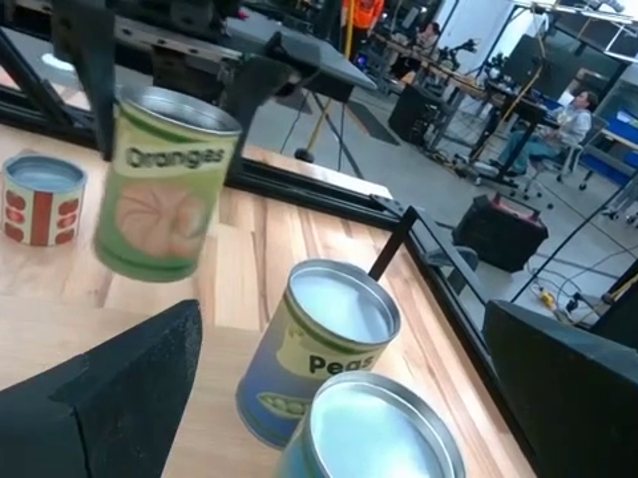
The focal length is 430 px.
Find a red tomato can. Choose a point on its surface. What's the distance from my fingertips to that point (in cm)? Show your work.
Where the fingertips would meet: pixel (351, 315), depth ≈ 10.9 cm
Red tomato can: pixel (44, 181), depth ≈ 36.9 cm
Ahead = object depth - fingertip depth = 36.9 - 10.9 = 26.0 cm
Right of the fingertips ≈ -23.8 cm
Down from the fingertips ≈ -7.0 cm
Distance = √(ahead² + right² + down²) = √(26.0² + (-23.8)² + (-7.0)²) = 35.9 cm
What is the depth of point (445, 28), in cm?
453.9
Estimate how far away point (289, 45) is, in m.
0.29
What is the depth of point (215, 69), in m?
0.30
